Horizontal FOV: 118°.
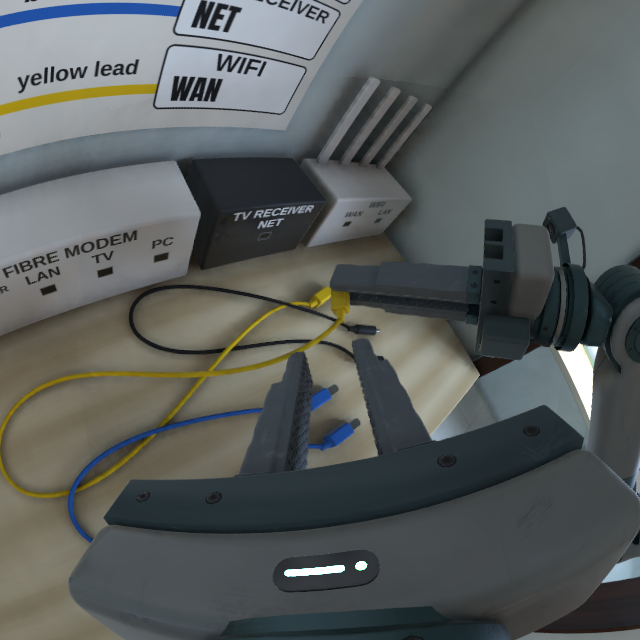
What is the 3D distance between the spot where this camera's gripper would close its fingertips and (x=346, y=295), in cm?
8.6

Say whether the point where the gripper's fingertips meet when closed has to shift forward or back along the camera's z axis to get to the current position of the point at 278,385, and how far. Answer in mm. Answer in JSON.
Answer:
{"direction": "back", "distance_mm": 49}

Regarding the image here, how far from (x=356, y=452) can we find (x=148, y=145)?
354 mm

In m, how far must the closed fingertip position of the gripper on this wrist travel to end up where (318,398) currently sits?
0.089

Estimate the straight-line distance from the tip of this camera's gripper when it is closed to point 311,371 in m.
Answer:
0.109

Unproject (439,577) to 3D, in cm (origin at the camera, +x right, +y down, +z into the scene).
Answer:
(1.9, 4.2, 3.5)

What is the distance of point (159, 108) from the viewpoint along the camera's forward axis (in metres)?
0.191

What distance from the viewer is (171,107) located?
0.197m

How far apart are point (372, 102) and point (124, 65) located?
0.289m

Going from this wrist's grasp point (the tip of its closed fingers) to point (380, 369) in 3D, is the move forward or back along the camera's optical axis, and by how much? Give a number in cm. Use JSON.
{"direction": "back", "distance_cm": 5.9}

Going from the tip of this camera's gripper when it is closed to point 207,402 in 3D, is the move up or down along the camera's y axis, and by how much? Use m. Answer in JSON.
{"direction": "down", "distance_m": 0.042}

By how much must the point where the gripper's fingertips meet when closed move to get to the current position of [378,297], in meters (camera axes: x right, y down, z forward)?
(0.044, -0.048, 0.068)

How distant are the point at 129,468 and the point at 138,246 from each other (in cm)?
17.4

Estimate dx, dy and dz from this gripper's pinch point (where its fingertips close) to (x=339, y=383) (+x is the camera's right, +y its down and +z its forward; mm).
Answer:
(12, 38, 113)

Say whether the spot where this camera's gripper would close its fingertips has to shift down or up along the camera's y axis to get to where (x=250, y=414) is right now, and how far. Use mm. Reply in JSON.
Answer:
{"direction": "down", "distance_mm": 55}

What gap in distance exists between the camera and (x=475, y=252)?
0.418m

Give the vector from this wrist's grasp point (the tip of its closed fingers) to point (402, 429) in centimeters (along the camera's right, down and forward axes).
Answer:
(2.0, 0.8, -11.0)

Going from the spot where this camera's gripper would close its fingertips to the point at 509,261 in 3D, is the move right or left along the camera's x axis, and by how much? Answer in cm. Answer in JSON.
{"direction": "right", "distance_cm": 10.8}

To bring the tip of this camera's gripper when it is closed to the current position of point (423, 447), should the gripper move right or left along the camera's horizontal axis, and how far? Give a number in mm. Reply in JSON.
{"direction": "right", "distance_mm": 18}

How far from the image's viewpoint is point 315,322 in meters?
0.344
